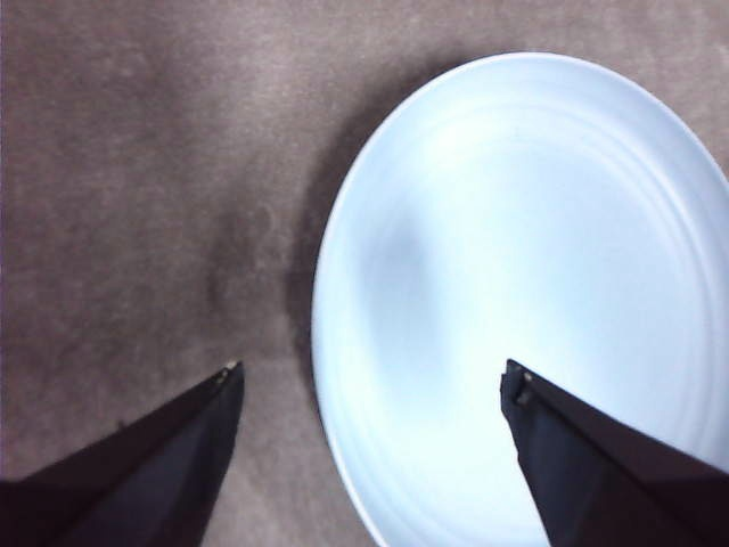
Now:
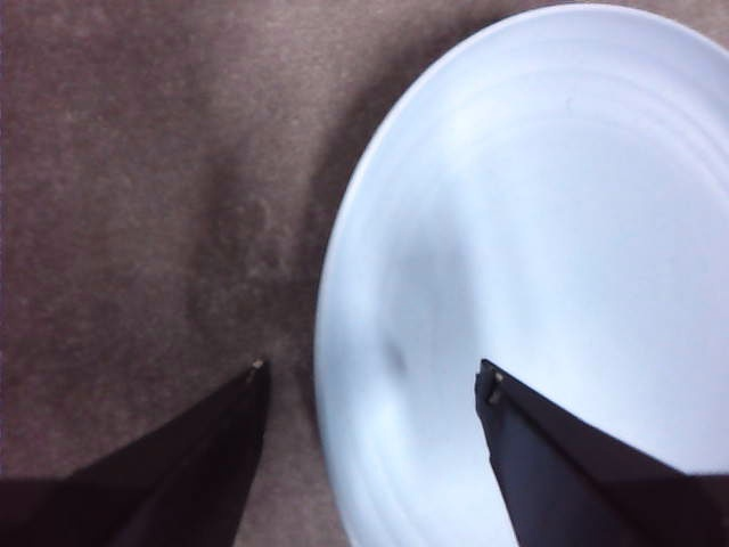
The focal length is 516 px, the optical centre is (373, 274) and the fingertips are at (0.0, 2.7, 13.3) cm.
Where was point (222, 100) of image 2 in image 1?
[237, 127]
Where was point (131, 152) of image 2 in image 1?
[165, 167]
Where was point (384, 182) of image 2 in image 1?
[367, 193]
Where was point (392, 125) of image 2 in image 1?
[373, 148]
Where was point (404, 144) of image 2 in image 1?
[382, 162]
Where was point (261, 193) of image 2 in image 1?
[267, 201]
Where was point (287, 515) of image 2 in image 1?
[288, 464]
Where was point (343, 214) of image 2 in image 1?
[333, 220]
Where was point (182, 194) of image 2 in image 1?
[205, 201]
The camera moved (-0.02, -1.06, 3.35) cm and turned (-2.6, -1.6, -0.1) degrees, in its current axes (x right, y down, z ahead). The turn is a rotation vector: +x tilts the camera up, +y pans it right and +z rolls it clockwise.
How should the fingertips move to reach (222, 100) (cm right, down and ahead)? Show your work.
In image 1: (237, 127)
Lens distortion: small
With the camera's turn undone = (237, 127) rotated by (2.6, 1.6, 0.1) degrees = (251, 102)
Parallax in x = 251 - 222 = 29 px
Pixels from centre = 251 - 373 = -122 px
Depth = (focal length * move right - pixels from centre * move ahead) / parallax = (516 * (-0.02) - (-122) * 3.35) / 29 = (-10.32 - (-408.7)) / 29 = 398.38 / 29 = 13.7 cm
Right of the camera = (x - centre x) * depth / focal length = (222 - 373) * 13.7 / 516 = -4.0 cm
Down from the camera = (y - centre y) * depth / focal length = (100 - 274) * 13.7 / 516 = -4.6 cm
From the fingertips = (right, down, depth) - fingertips = (-4.0, -4.6, 13.7) - (0.0, 2.7, 13.3) = (-4.0, -7.3, 0.4) cm
Would the fingertips close on that exact spot? no
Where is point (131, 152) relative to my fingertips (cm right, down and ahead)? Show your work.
In image 1: (165, 167)
Lens distortion: small
With the camera's turn undone = (165, 167) rotated by (2.6, 1.6, 0.1) degrees = (180, 143)
Parallax in x = 180 - 131 = 49 px
Pixels from centre = 180 - 373 = -193 px
Depth = (focal length * move right - pixels from centre * move ahead) / parallax = (516 * (-0.02) - (-193) * 3.35) / 49 = (-10.32 - (-646.55)) / 49 = 636.23 / 49 = 13.0 cm
Right of the camera = (x - centre x) * depth / focal length = (131 - 373) * 13.0 / 516 = -6.1 cm
Down from the camera = (y - centre y) * depth / focal length = (152 - 274) * 13.0 / 516 = -3.1 cm
From the fingertips = (right, down, depth) - fingertips = (-6.1, -3.1, 13.0) - (0.0, 2.7, 13.3) = (-6.1, -5.8, -0.3) cm
Would the fingertips close on that exact spot? no
